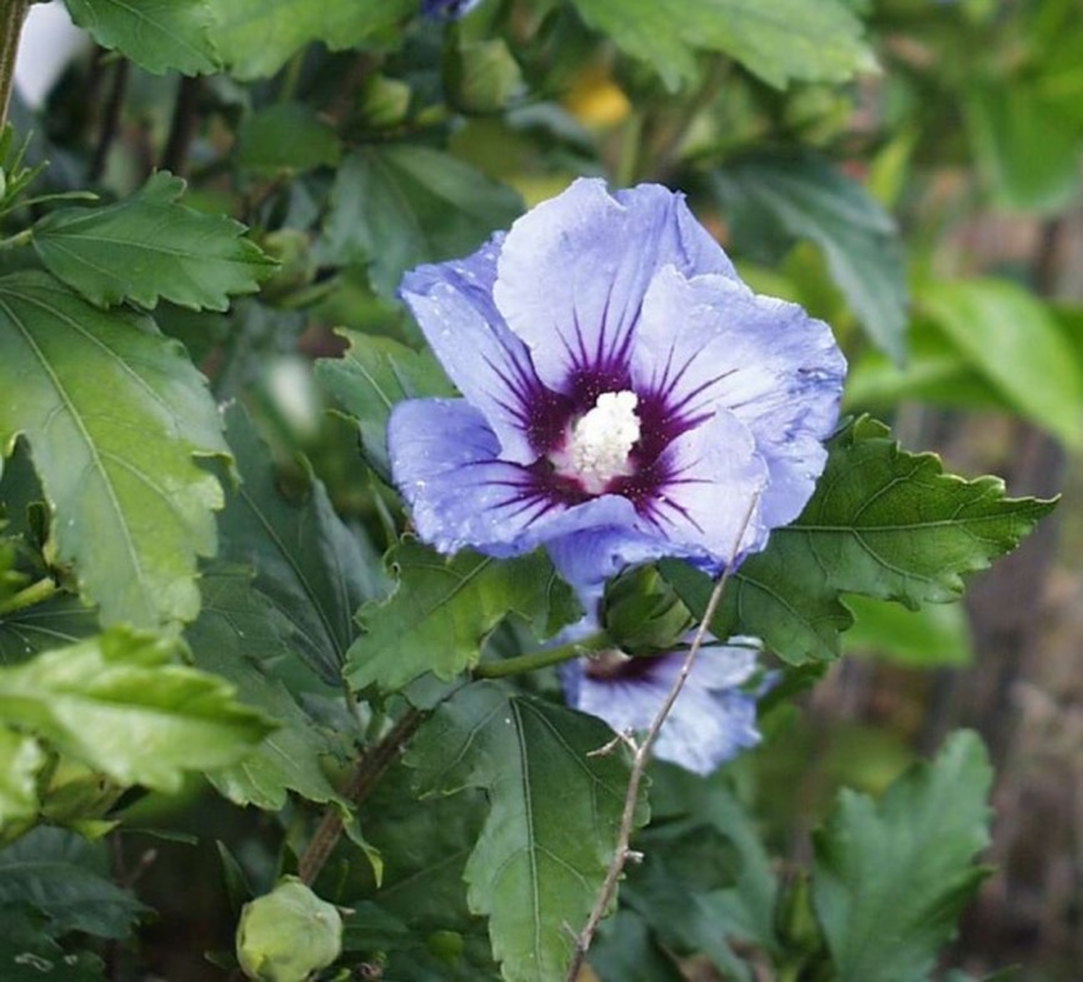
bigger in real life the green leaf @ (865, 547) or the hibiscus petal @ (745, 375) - the green leaf
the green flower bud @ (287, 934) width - 19 millimetres
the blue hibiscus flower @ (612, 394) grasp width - 78 millimetres
